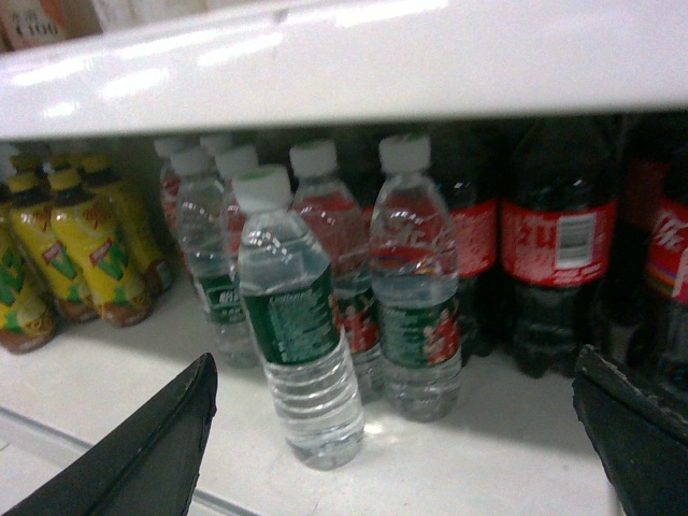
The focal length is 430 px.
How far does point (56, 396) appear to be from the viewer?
45.7cm

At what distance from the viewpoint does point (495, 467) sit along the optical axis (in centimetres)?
30.9

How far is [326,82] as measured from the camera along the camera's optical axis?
0.117 m

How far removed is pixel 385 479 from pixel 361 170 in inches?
9.11

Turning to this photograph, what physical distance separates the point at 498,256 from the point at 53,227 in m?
0.483

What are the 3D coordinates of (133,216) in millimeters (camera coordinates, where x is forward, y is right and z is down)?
(554, -284, -67)

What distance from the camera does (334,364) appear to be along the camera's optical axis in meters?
0.284

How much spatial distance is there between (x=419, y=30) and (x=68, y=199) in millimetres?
504

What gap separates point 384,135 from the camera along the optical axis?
314 mm

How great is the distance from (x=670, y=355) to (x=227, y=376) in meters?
0.379

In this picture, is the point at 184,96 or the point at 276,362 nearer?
the point at 184,96

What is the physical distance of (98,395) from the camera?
44.8cm

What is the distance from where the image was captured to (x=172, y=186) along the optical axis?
0.459 metres

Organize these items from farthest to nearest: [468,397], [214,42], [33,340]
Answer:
[33,340], [468,397], [214,42]

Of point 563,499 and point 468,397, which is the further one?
point 468,397

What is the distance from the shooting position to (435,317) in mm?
301

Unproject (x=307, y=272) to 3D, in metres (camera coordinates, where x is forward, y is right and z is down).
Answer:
(0.251, -0.026, 0.003)

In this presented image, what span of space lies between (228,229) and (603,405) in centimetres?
30.3

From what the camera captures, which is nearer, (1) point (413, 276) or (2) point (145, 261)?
(1) point (413, 276)

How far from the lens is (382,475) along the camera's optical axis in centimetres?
31.6

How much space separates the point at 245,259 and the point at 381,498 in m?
0.193

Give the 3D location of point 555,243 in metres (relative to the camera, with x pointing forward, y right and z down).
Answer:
(0.298, 0.141, -0.017)

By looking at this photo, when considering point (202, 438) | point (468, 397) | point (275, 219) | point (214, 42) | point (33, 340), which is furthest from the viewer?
point (33, 340)
